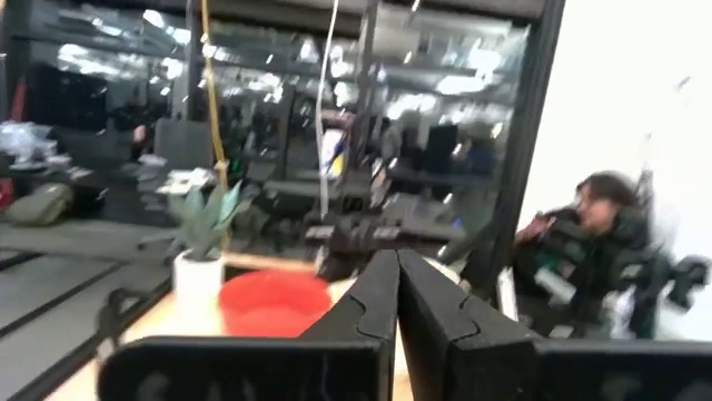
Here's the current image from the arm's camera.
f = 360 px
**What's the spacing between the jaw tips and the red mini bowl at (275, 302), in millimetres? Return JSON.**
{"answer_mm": 364}

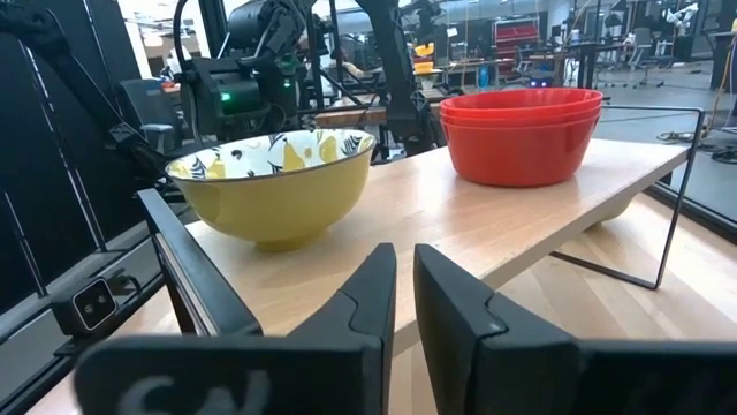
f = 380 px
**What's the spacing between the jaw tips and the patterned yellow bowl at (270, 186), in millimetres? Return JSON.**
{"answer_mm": 85}

